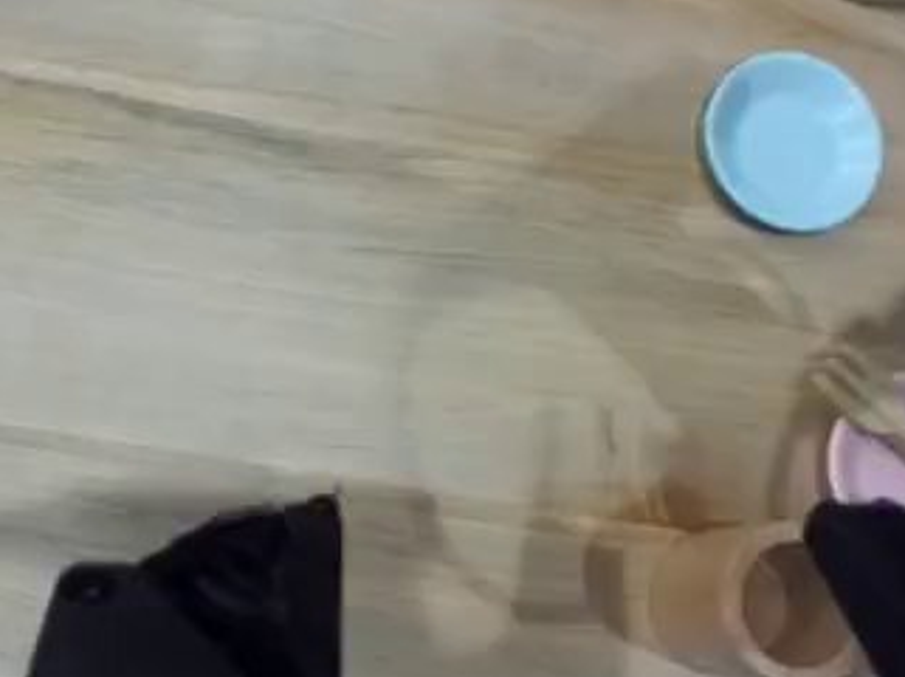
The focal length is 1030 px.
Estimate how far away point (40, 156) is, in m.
0.402
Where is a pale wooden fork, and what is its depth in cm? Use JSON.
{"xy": [850, 379], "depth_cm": 41.7}
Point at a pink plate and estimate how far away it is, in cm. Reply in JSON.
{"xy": [869, 478], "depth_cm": 42.4}
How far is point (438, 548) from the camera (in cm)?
40.2
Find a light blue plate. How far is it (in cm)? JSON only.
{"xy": [793, 136], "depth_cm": 44.1}
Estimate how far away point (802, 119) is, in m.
0.443
